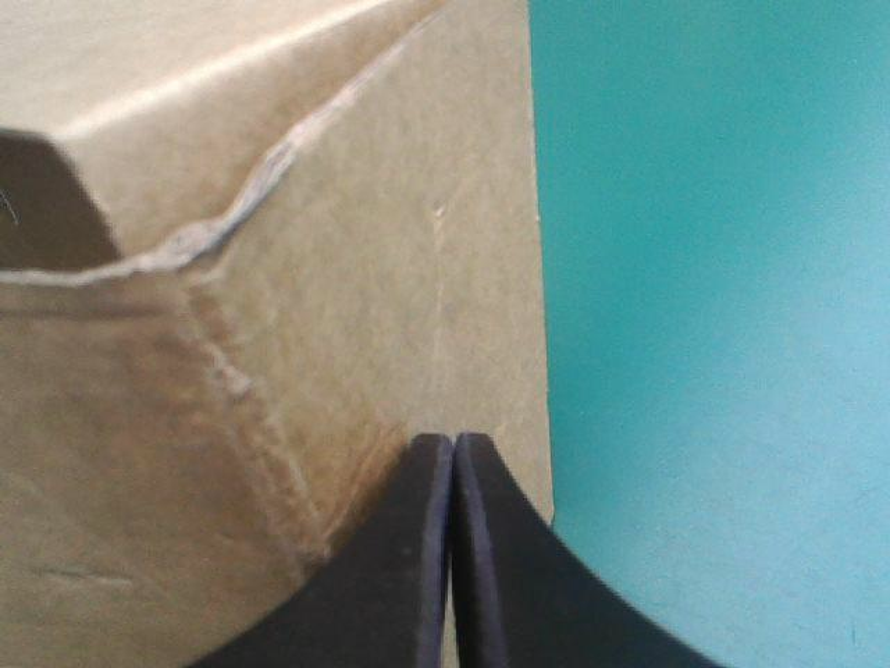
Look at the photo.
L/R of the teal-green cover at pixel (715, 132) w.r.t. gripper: Right.
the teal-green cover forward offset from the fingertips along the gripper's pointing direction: 218 mm.
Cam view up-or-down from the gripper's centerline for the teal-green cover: Up.
